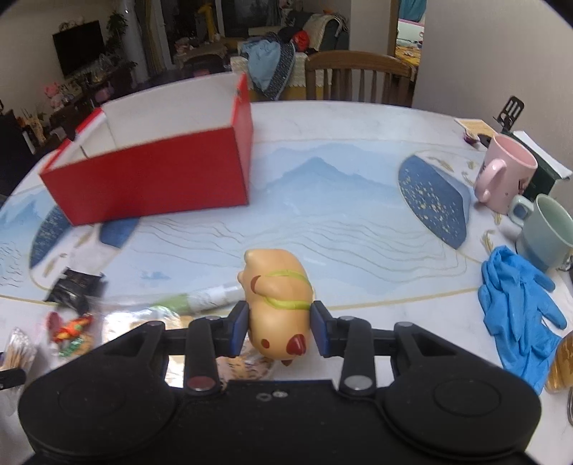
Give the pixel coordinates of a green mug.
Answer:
(547,229)

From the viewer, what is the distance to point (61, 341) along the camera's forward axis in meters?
0.186

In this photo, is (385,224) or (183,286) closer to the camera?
(183,286)

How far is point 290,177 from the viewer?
0.342 metres

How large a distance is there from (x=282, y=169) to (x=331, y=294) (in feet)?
0.641

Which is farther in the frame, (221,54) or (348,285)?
(221,54)

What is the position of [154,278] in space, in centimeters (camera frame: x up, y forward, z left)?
(-3.5, 25.3, 13.1)

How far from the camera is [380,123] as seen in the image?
1.450 ft

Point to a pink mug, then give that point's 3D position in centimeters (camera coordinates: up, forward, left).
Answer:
(505,175), at (8.9, 24.4, -28.9)

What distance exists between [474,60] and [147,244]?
909 mm

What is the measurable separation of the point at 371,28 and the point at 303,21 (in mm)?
957

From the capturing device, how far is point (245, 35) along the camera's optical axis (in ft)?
11.045

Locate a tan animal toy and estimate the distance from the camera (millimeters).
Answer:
(277, 285), 133 millimeters

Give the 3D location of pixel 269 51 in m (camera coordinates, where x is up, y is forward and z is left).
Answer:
(1.238, 1.380, 0.073)

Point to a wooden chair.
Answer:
(357,75)

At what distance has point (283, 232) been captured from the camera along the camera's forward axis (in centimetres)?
28.3

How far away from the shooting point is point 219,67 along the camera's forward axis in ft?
8.955

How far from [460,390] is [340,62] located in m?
1.081

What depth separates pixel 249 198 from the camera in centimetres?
31.7

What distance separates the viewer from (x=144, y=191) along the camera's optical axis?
0.277m

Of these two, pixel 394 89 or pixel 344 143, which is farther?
pixel 394 89
